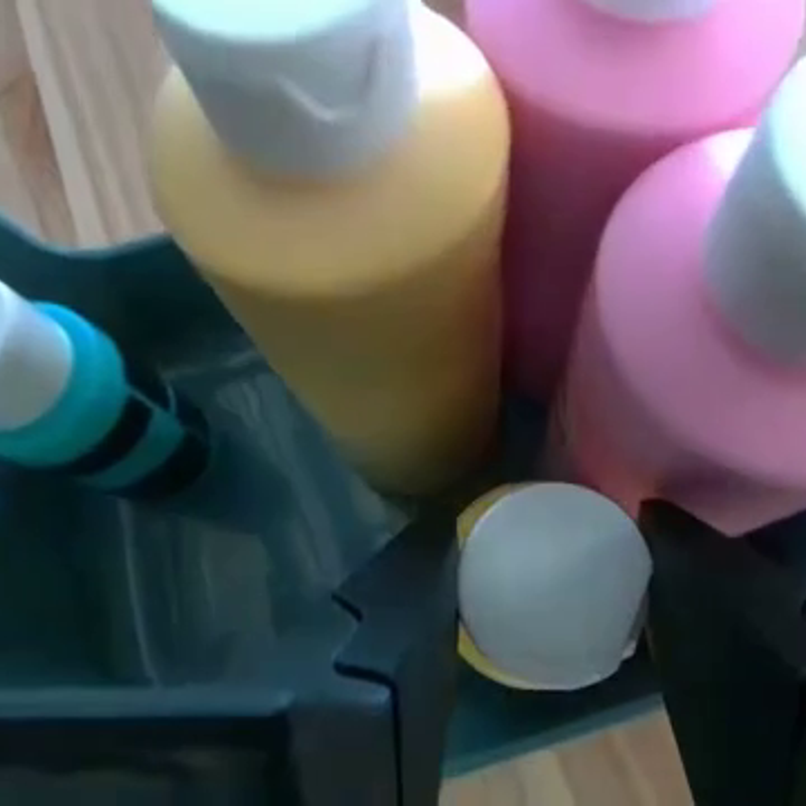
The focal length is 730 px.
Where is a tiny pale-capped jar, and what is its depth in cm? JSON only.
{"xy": [540, 576], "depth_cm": 9.4}
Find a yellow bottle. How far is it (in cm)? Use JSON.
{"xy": [357, 247], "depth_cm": 8.8}
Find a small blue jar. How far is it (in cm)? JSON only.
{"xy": [14, 368], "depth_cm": 13.3}
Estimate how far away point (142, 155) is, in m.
0.258
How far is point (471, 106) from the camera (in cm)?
9.3
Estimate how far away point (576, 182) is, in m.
0.108
